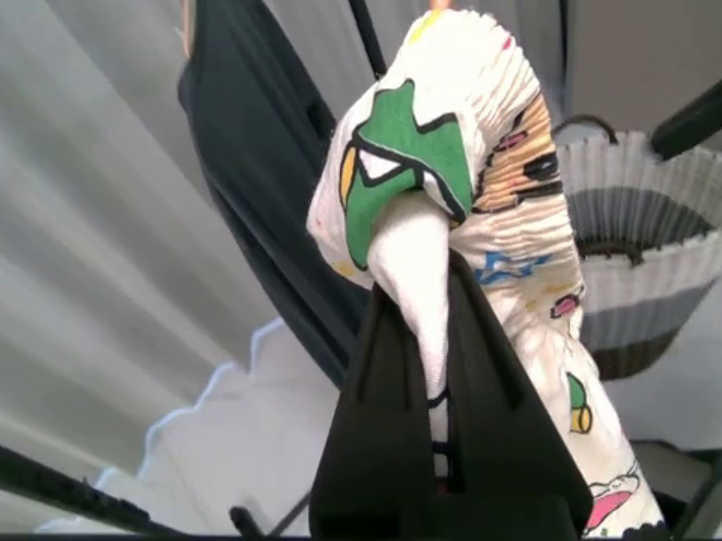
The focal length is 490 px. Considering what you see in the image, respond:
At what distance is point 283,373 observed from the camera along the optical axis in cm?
148.4

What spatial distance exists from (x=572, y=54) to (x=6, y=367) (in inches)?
75.99

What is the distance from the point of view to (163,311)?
4.328 feet

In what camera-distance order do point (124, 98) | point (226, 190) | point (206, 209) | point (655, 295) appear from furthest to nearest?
point (206, 209)
point (124, 98)
point (655, 295)
point (226, 190)

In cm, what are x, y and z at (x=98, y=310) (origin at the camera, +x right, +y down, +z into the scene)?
(-63.7, 9.9, 120.5)

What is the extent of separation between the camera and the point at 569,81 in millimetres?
1784

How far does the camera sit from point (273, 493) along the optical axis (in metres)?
1.25

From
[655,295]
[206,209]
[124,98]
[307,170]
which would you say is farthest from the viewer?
[206,209]

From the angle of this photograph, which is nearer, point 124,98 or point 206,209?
point 124,98

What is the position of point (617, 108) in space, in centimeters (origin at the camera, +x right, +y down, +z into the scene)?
(89.0, -56.0, 165.8)

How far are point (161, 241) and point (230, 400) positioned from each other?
1.774 feet

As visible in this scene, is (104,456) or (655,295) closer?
(655,295)

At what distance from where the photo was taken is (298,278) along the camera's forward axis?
1.895ft

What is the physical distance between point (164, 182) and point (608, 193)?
1025 millimetres

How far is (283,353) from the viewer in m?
1.54

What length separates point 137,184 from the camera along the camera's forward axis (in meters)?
1.14

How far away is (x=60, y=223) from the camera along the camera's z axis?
1.07 meters

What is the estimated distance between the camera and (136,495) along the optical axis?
54.43 inches

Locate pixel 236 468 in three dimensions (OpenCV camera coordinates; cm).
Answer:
(-33.6, 54.1, 133.3)

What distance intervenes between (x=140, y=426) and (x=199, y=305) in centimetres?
41.1

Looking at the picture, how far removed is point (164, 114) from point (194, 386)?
805 millimetres

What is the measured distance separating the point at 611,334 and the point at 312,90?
2.402 ft
